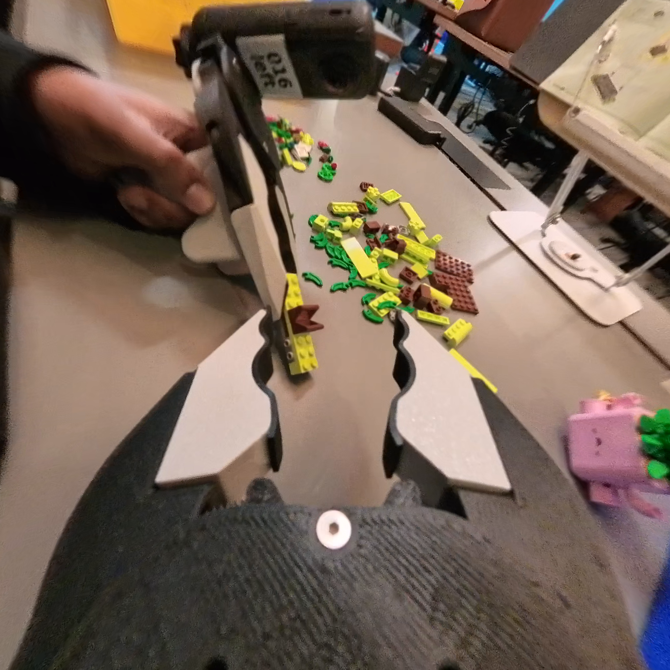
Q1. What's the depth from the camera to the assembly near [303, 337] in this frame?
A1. around 17.9 centimeters

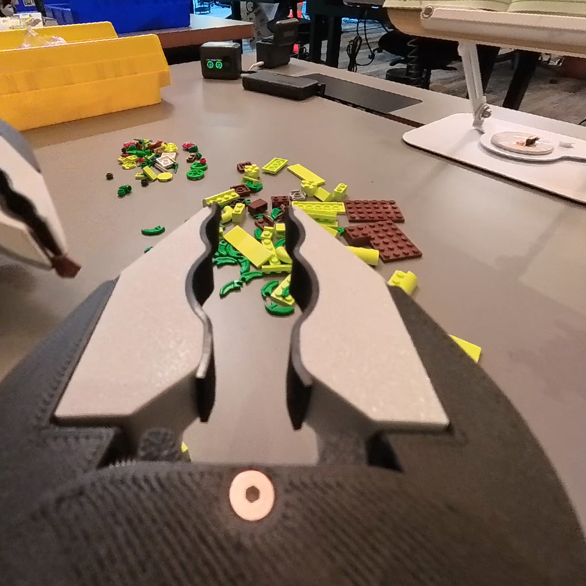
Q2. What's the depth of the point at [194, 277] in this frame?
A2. around 9.4 centimeters

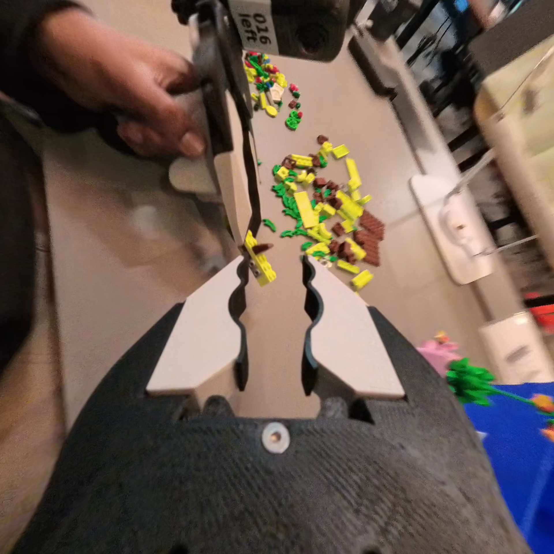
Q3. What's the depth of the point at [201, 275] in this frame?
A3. around 21.1 centimeters

